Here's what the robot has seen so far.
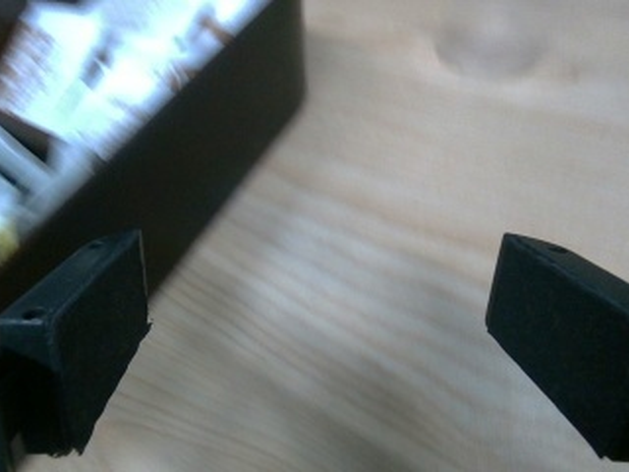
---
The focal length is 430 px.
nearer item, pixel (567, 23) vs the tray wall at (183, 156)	the tray wall at (183, 156)
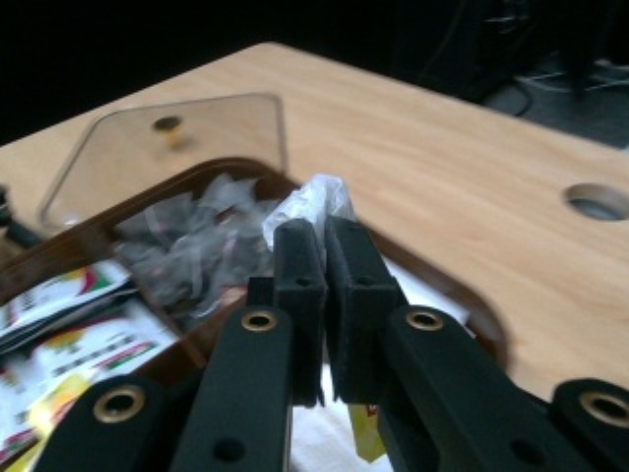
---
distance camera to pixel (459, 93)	64 in
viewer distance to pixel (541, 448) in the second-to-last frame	5 in
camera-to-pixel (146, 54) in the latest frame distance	41 in
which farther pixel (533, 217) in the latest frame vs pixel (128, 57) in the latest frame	pixel (128, 57) in the latest frame
